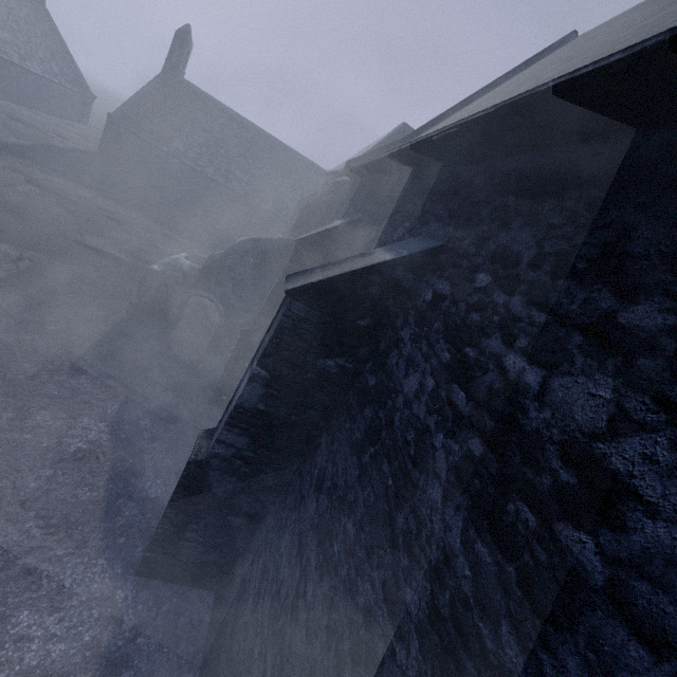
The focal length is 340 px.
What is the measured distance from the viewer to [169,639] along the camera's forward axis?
176 inches

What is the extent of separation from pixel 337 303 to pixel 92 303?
9.72 m

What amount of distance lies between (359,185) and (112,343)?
7.88m

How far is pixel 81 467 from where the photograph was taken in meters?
5.78

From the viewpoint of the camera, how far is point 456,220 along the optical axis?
3373 mm

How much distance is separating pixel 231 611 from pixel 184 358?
7155mm

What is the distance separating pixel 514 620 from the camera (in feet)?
4.58

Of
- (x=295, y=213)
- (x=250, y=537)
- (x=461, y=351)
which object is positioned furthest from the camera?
(x=295, y=213)

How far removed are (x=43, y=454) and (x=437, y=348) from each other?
21.9 ft

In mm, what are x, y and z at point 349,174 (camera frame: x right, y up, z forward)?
(335, 4962, 10211)

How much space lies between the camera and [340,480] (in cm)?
321

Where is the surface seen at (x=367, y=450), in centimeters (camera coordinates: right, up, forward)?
(26, -99, 301)

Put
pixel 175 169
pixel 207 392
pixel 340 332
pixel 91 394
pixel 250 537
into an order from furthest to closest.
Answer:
pixel 175 169
pixel 207 392
pixel 91 394
pixel 250 537
pixel 340 332

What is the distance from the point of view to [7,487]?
4980mm

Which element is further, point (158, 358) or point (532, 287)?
point (158, 358)

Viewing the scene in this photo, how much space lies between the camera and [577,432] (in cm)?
150

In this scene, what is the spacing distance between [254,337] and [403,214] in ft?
15.7

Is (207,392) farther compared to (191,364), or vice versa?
(191,364)

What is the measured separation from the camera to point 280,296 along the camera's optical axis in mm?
7852

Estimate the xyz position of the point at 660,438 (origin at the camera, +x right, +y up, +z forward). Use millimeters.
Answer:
(1170, -363, 1229)

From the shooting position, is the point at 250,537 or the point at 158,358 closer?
the point at 250,537

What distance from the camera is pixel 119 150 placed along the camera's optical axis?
2888cm

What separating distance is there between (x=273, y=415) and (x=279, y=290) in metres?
4.32
